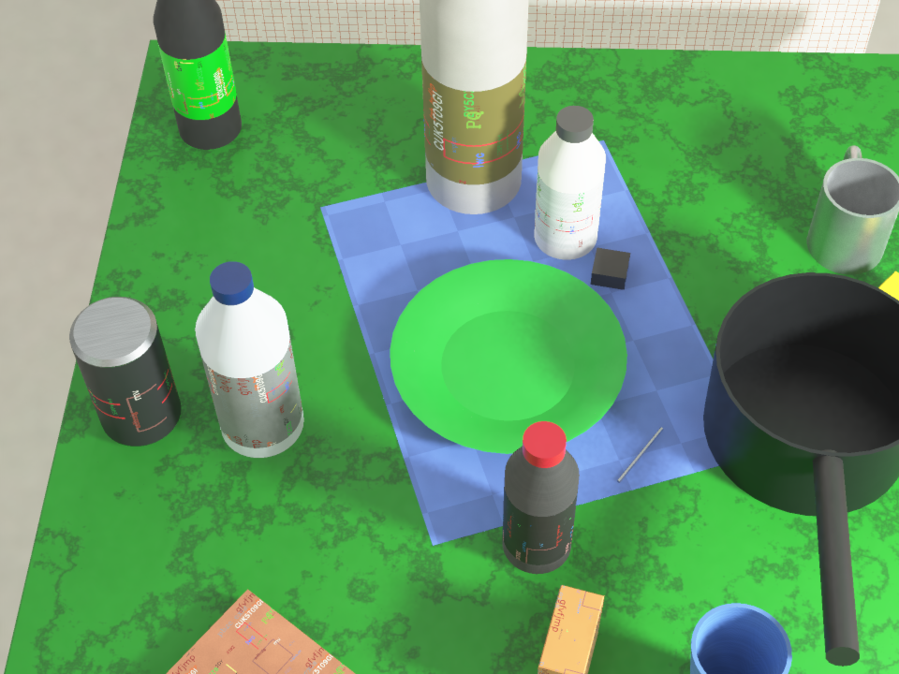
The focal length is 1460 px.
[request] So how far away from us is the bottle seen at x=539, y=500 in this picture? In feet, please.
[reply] 3.4
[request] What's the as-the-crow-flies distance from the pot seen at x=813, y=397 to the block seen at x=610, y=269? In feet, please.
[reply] 0.7
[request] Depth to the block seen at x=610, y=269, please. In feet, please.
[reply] 4.2
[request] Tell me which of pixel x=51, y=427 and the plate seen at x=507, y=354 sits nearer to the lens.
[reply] plate seen at x=507, y=354
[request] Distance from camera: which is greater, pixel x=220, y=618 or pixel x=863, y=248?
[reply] pixel x=863, y=248
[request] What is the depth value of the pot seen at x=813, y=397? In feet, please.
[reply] 3.9
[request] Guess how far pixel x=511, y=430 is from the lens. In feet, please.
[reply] 3.9
